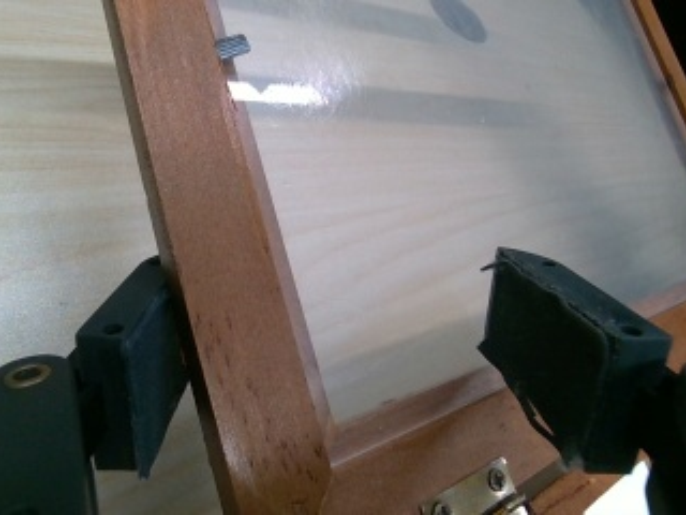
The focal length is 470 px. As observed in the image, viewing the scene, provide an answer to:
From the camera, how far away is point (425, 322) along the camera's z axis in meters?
0.173

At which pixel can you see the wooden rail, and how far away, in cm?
[219, 267], 7.3 cm

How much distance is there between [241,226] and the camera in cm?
7.7

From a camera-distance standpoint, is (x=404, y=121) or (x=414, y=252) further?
(x=404, y=121)

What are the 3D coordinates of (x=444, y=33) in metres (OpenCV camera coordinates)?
(0.065, -0.144, 0.303)

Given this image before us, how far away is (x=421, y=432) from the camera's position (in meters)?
0.079

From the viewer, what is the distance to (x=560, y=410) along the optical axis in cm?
7.8

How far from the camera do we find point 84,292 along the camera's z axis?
0.117 m

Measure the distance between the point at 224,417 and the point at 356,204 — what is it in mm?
129

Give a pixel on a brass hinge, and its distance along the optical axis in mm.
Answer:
(476, 492), 78 mm

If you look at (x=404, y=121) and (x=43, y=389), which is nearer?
(x=43, y=389)

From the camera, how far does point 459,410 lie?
85 mm

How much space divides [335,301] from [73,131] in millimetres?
99

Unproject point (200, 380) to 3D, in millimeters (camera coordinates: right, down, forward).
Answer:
(-21, 18, 68)

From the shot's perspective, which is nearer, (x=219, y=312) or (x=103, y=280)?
(x=219, y=312)

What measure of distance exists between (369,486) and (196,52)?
80 mm

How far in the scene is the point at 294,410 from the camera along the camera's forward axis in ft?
0.234

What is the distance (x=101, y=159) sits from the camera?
0.451ft
